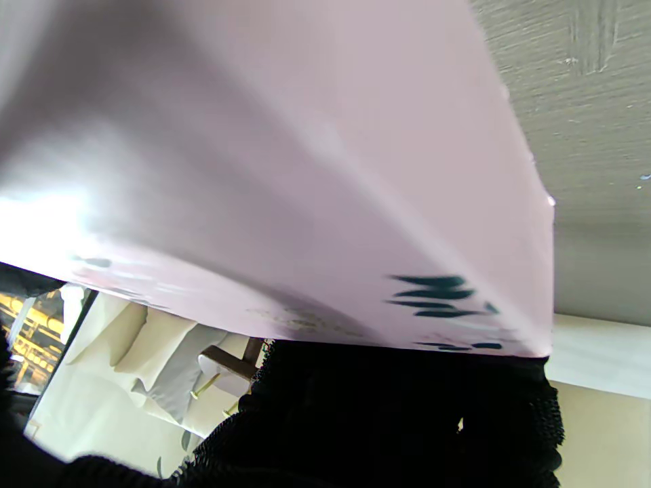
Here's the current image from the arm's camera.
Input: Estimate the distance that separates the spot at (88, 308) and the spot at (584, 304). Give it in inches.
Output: 32.5 in.
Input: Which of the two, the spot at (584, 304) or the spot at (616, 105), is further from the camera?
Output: The spot at (584, 304).
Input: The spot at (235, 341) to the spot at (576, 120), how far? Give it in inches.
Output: 22.3 in.
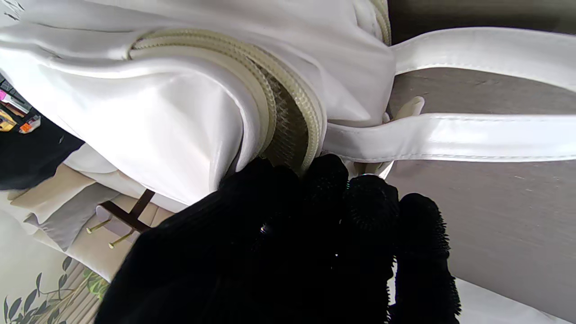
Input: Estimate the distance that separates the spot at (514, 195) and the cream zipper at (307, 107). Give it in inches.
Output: 7.2 in.
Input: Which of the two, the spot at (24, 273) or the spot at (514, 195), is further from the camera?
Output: The spot at (24, 273).
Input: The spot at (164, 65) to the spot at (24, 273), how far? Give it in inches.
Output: 33.6 in.
